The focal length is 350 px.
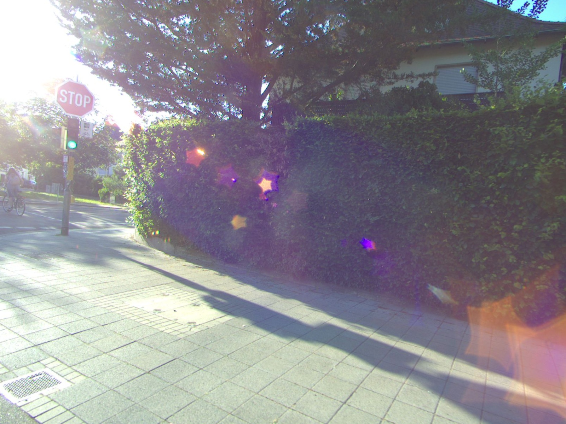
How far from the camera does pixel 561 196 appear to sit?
4.07m

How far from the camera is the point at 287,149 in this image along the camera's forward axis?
20.4 feet

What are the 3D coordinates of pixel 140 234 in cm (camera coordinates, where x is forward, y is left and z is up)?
(935, 372, -57)

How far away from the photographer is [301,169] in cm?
606

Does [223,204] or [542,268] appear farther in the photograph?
[223,204]

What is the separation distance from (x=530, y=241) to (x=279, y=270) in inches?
157

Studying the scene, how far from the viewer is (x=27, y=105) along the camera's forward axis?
104 feet

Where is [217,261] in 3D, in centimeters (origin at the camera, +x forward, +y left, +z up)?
(744, 138, -102)

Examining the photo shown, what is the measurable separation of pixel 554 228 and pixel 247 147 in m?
4.96

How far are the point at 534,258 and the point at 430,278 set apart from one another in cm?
132

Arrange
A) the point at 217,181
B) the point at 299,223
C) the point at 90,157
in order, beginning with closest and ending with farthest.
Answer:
the point at 299,223
the point at 217,181
the point at 90,157

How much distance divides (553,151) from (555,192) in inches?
18.9

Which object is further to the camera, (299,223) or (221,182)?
(221,182)

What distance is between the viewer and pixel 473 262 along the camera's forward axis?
15.3ft

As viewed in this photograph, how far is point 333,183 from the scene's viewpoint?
18.8 ft

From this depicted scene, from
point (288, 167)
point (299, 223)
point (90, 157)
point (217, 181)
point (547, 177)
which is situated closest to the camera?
point (547, 177)

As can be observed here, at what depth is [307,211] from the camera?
19.7ft

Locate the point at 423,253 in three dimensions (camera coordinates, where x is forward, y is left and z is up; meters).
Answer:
(5.03, -2.07, -0.59)

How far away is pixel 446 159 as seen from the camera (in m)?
4.79

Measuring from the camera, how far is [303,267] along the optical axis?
20.5 ft

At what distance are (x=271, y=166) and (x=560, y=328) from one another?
4905mm

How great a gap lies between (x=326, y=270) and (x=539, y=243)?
3.08 meters

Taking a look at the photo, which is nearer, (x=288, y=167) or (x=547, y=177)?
(x=547, y=177)
